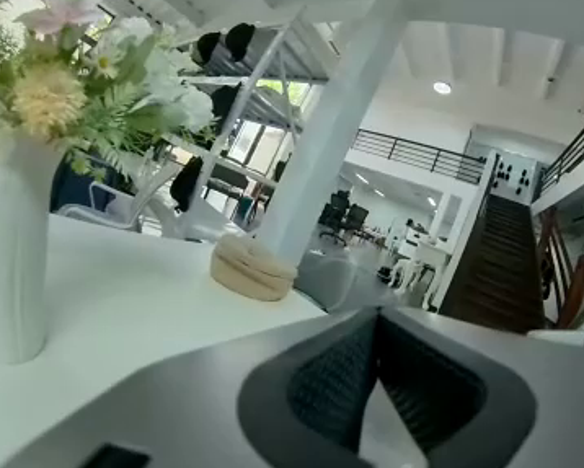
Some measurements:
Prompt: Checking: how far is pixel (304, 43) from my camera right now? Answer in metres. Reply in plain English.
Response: Roughly 1.22 meters from the viewpoint.

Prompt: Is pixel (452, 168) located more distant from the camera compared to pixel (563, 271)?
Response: Yes.

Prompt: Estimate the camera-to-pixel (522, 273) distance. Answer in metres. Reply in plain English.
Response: That's 2.78 meters.

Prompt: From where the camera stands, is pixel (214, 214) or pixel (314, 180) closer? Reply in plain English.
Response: Pixel (314, 180).

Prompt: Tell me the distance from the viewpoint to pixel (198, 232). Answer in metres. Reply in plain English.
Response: Pixel (198, 232) sits about 1.39 meters away.

